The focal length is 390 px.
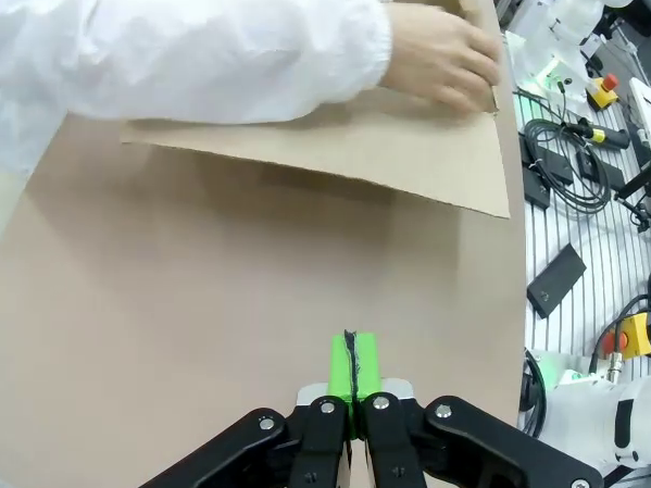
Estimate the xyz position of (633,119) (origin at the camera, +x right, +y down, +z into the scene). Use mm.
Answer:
(2216, -906, 2114)

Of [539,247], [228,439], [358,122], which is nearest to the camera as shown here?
[228,439]

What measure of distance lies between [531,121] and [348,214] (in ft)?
1.899

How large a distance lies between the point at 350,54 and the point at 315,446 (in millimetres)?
255

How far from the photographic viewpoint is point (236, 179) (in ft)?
1.336

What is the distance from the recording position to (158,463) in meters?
0.288

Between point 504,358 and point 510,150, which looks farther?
point 510,150

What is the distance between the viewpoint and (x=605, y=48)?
2.564 metres

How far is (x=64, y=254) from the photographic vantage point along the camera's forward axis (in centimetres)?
34.4

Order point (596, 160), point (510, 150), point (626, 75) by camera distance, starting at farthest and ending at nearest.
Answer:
point (626, 75)
point (596, 160)
point (510, 150)

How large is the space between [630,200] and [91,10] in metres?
1.022

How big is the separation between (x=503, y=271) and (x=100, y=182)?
462mm

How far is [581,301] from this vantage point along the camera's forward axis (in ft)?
1.946

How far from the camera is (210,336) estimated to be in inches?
13.43

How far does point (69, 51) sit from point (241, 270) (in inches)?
9.76

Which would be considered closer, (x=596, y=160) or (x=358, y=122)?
(x=358, y=122)

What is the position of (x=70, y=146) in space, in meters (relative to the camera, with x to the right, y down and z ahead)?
(-0.304, -0.117, 0.391)

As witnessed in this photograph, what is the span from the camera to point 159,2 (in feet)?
0.709

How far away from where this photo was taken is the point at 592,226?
0.667 meters

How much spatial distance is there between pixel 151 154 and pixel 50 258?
0.522 ft

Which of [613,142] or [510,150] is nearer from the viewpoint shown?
[510,150]

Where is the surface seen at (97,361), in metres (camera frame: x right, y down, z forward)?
(-0.212, 0.109, 0.312)

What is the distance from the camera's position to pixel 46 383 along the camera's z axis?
293 mm
